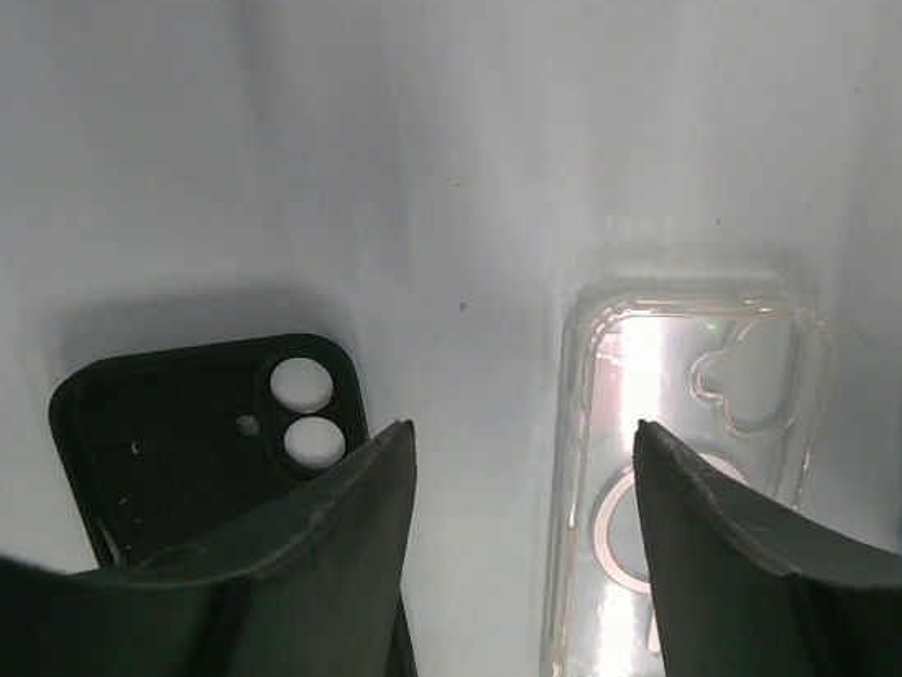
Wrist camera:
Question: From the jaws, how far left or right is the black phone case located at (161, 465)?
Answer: 0.10 meters left.

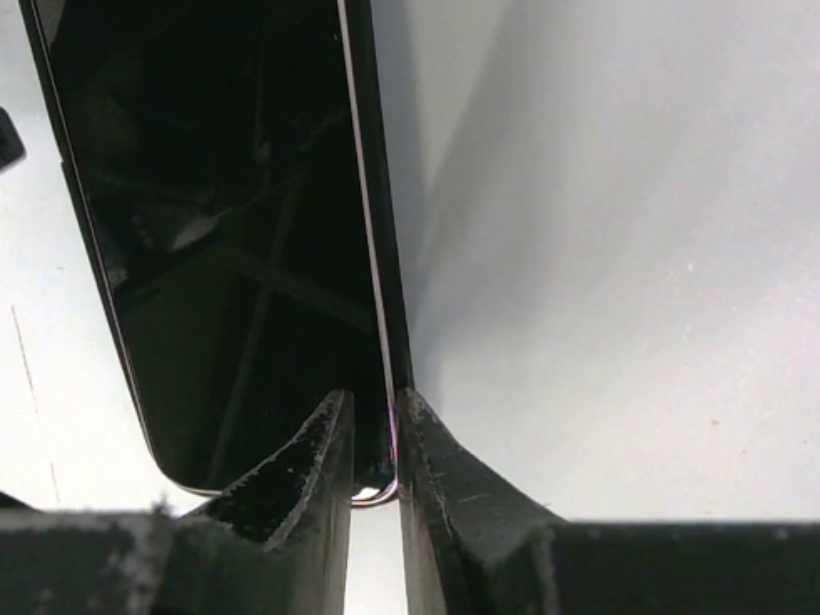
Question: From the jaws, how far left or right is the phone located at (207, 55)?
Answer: 0.03 meters left.

